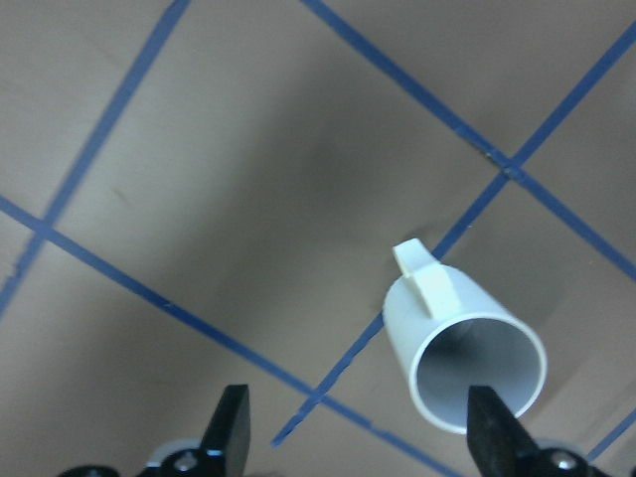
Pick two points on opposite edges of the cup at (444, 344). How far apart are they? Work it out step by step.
Real size ≈ 11.9 cm
Edges: (385, 296), (524, 411)
Apparent size = √((524 - 385)² + (411 - 296)²) = 180 px
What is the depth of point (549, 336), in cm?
38.1
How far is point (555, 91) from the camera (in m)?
0.32
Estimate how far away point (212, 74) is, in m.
0.31
